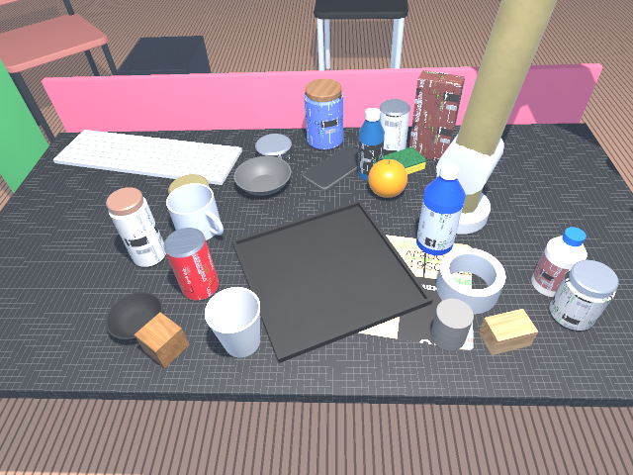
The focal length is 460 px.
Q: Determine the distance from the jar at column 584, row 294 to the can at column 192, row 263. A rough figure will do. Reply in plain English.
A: Taking depth into account, the jar at column 584, row 294 and the can at column 192, row 263 are 60 centimeters apart.
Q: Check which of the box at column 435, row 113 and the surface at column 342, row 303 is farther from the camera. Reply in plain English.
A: Between the box at column 435, row 113 and the surface at column 342, row 303, the one lying at greater depth is the box at column 435, row 113.
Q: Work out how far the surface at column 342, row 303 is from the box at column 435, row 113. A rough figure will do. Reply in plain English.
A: A string stretched from the surface at column 342, row 303 to the box at column 435, row 113 would measure 47 centimeters.
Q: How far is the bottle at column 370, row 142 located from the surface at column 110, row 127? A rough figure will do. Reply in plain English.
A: The direct distance between the bottle at column 370, row 142 and the surface at column 110, row 127 works out to 74 centimeters.
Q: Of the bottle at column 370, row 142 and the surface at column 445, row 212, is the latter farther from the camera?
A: nope
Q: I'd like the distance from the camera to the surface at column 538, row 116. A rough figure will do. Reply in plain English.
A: In camera coordinates, the surface at column 538, row 116 has a depth of 117 centimeters.
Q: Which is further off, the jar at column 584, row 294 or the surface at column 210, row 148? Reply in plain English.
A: Out of the jar at column 584, row 294 and the surface at column 210, row 148, the one further from the camera is the surface at column 210, row 148.
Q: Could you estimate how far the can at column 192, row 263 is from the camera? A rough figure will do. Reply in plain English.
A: From the viewpoint of this photo, the can at column 192, row 263 is 73 centimeters away.
